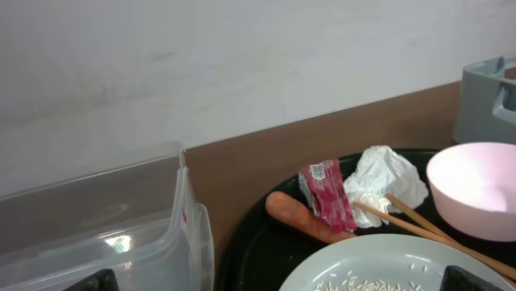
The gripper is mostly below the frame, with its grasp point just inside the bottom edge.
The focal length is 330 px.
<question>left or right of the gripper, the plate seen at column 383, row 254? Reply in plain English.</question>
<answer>Horizontally, the plate seen at column 383, row 254 is offset from the gripper to the right.</answer>
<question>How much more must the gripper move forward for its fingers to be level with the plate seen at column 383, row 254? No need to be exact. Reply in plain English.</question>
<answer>Along where the gripper points, the separation between its tips and the plate seen at column 383, row 254 is 0.17 meters.</answer>
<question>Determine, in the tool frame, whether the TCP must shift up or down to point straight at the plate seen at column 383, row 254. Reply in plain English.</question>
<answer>For pointing at the plate seen at column 383, row 254, the required vertical shift in the tool frame is down.</answer>
